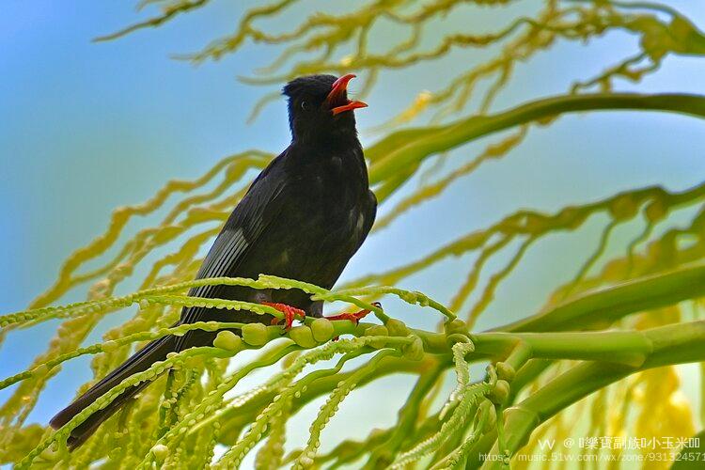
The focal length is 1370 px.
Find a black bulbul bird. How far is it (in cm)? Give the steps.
Pixel: (274, 235)
Edge pixels: (73, 446), (364, 105)
Size in the image = √((364 − 73)² + (446 − 105)²) = 448 px
True size ≈ 23.0 cm
Depth = focal length × true size / size in the image = 1370 × 23.0 / 448 = 70.3 cm
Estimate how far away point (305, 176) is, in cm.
71.0
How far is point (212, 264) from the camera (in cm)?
69.7
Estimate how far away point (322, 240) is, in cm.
69.7
